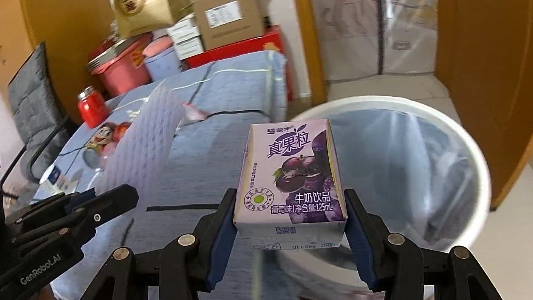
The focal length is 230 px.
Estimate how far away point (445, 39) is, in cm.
101.7
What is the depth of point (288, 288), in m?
0.175
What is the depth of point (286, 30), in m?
0.962
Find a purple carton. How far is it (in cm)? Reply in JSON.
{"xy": [289, 199], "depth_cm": 10.3}
